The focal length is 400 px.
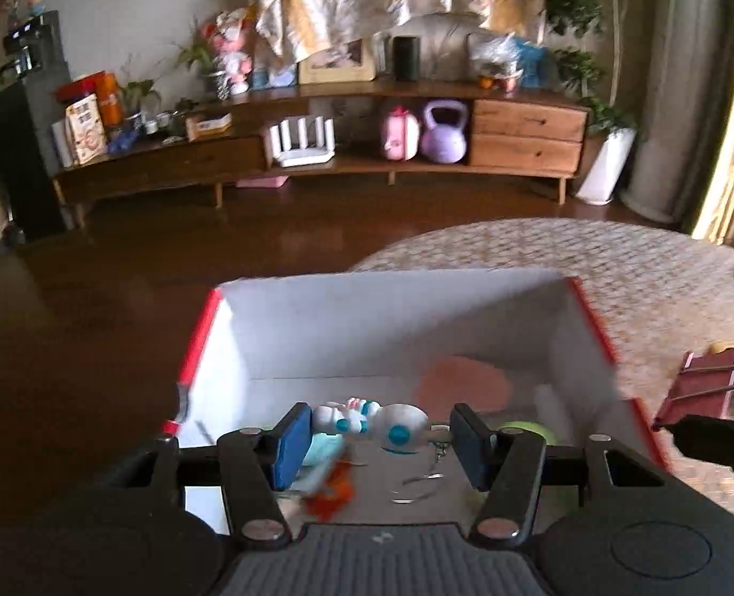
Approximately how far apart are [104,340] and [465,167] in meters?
1.522

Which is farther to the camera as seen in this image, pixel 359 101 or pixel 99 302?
pixel 359 101

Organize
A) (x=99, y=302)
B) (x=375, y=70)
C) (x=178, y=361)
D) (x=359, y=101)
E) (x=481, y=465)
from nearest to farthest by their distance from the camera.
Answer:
(x=481, y=465), (x=178, y=361), (x=99, y=302), (x=375, y=70), (x=359, y=101)

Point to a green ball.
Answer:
(541,432)

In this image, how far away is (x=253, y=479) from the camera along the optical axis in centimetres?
8.0

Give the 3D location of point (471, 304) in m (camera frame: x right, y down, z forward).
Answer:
(0.082, 0.005, 0.308)

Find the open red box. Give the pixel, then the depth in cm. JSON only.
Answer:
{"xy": [386, 329], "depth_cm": 32.2}

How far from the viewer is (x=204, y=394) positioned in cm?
24.8

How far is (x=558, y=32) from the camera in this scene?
1292mm

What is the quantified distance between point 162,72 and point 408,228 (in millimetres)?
1446

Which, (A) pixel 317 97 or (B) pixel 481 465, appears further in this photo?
(A) pixel 317 97

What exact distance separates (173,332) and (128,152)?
96.7cm

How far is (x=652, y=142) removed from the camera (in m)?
1.429

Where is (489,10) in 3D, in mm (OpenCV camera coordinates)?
(480, -1177, 1277)

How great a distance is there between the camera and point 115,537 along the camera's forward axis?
4.7 cm

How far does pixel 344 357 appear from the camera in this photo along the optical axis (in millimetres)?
341

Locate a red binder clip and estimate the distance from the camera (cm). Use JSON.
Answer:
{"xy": [707, 387], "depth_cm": 11.9}

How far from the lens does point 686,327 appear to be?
384mm

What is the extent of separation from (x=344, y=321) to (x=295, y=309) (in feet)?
0.131

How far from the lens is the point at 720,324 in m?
0.384
